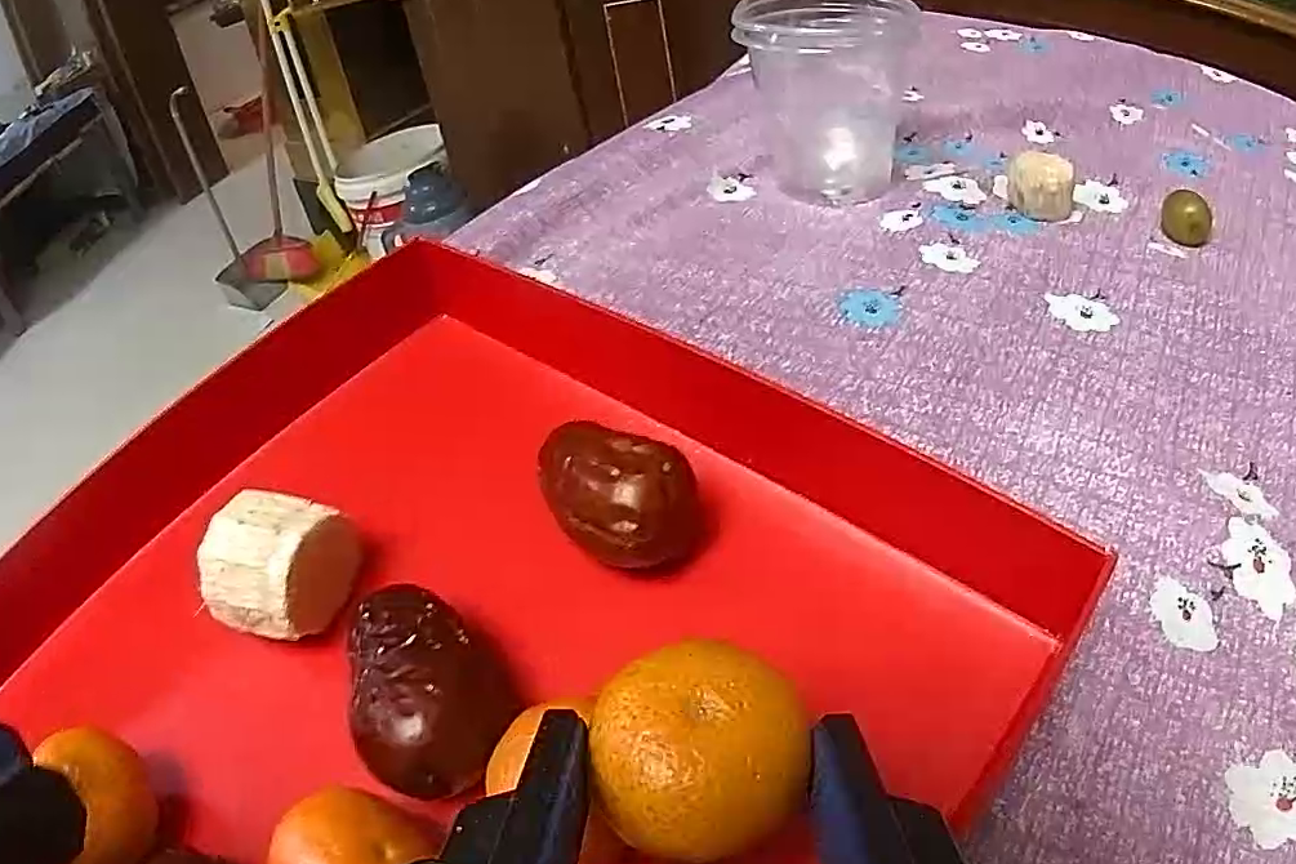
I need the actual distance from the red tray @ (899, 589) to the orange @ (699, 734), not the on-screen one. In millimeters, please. ~85 mm
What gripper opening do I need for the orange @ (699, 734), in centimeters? ~3.2 cm
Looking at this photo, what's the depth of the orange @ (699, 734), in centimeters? ~11.0 cm
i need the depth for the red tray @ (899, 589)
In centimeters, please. ~17.9 cm
